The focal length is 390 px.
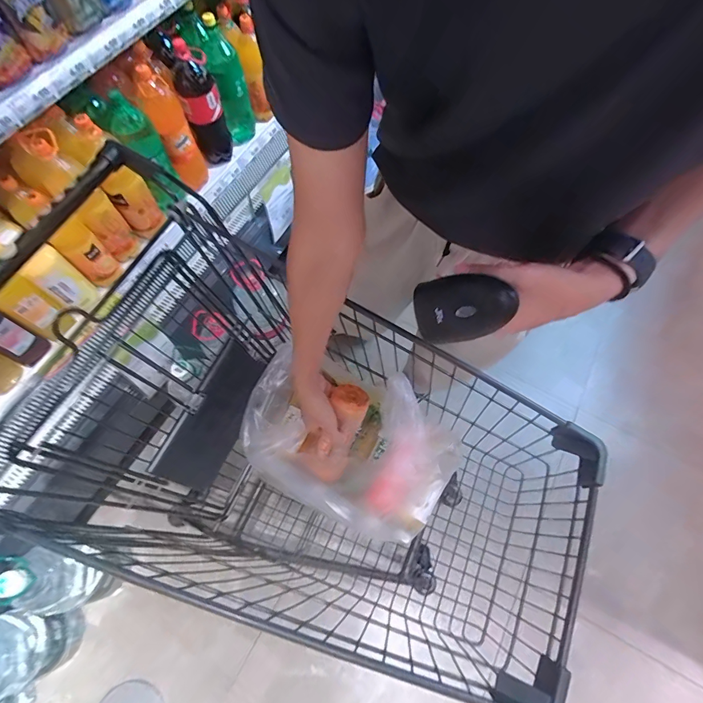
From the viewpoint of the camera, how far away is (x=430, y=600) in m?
0.723

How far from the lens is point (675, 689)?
1.000 m

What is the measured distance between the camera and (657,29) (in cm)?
20.2

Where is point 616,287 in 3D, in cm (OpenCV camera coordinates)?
(24.8, -6.0, 36.3)

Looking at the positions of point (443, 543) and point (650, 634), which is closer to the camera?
point (443, 543)

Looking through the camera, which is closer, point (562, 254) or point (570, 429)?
point (562, 254)

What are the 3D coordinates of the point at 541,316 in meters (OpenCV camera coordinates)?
(0.182, -0.033, 0.370)

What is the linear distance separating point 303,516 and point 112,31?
1.078 metres

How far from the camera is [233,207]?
1197 millimetres

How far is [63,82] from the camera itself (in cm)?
77.2

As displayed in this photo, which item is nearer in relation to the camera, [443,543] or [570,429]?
[570,429]

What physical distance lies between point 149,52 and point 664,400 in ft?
6.258

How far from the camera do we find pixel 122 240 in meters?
0.989

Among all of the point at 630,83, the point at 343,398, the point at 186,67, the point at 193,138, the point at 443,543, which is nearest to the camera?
the point at 630,83

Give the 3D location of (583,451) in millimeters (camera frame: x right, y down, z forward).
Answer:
(324, 139, 542)

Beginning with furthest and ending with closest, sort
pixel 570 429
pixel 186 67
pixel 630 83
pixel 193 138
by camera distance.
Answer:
pixel 193 138
pixel 186 67
pixel 570 429
pixel 630 83

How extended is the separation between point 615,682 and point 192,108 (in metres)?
1.867

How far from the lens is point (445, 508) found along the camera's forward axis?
79.4 centimetres

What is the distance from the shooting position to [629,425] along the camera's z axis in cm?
138.6

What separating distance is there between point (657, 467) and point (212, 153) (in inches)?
67.68

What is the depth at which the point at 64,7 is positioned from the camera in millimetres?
714

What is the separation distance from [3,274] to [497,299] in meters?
0.554

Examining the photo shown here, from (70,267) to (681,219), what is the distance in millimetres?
1076
